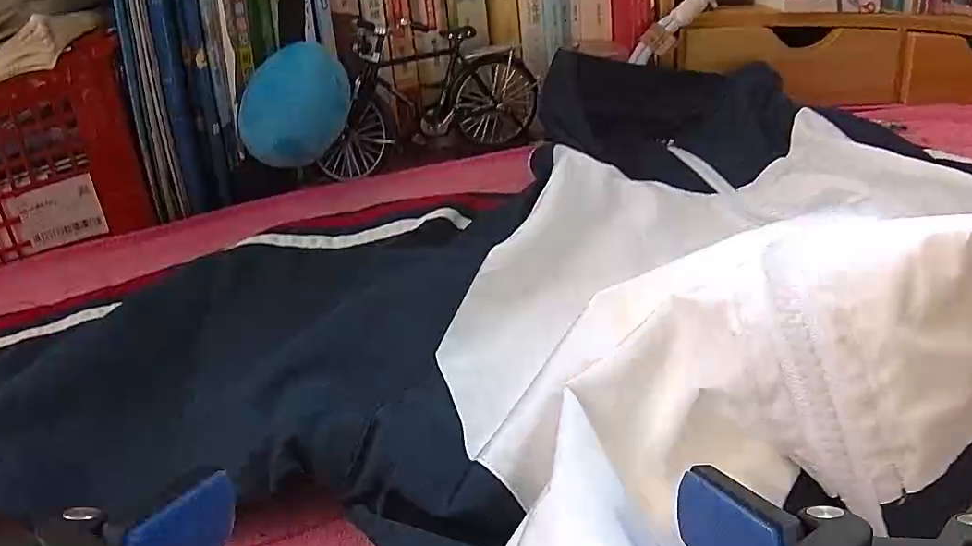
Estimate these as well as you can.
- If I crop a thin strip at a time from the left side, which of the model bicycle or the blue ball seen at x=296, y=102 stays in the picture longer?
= the model bicycle
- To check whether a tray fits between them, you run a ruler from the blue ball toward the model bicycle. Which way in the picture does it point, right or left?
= right
